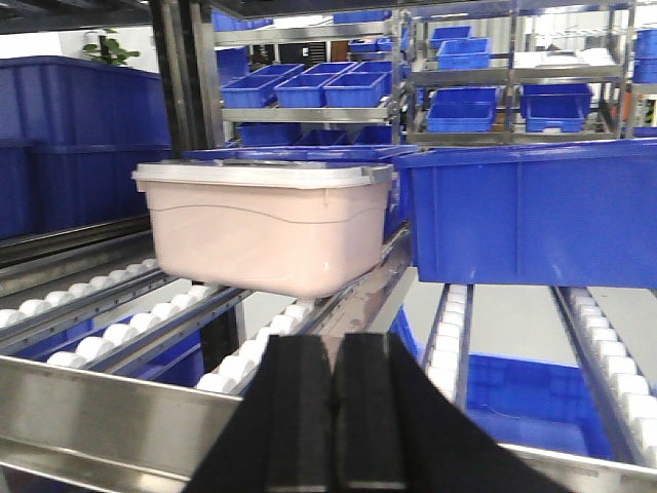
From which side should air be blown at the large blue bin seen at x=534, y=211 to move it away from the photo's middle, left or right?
left
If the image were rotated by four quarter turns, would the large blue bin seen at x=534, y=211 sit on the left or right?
right
